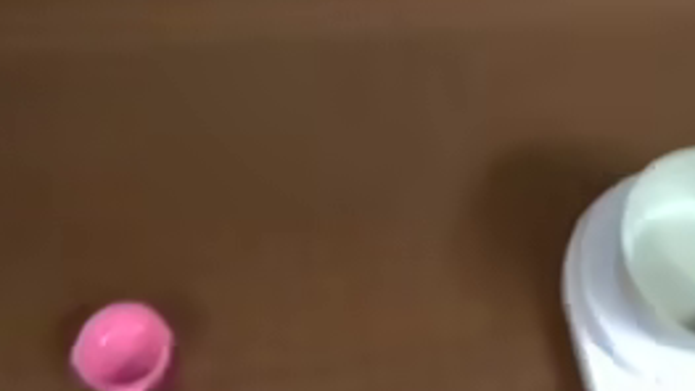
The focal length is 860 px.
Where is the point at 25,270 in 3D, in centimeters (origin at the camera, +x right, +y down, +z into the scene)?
(-17.7, 4.2, 51.6)

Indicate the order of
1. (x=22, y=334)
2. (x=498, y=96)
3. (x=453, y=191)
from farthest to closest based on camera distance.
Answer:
(x=498, y=96), (x=453, y=191), (x=22, y=334)

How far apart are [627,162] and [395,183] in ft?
0.517

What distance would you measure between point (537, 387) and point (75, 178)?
301mm

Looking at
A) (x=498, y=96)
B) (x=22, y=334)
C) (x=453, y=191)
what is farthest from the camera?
(x=498, y=96)

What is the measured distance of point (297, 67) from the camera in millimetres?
591

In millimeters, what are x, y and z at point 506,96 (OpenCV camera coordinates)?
(110, -68, 583)

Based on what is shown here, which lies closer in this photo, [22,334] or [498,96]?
[22,334]

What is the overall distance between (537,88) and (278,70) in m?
0.177

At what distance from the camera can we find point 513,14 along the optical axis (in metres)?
0.619

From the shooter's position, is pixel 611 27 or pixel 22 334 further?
pixel 611 27

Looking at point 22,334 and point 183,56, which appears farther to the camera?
point 183,56

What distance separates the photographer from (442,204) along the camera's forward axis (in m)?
0.539

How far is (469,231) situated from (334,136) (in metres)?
0.108

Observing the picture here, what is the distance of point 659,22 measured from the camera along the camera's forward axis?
2.034 feet

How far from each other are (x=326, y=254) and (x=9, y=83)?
0.765 ft

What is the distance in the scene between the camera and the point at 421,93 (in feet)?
1.913

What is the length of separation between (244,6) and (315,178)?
0.488 ft

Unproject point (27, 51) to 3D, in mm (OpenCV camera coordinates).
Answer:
(-203, -94, 594)

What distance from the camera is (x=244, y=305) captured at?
506 mm

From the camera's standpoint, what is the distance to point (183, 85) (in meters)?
0.582

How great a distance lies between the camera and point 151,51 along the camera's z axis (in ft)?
1.957

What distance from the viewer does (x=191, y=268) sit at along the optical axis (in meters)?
0.517
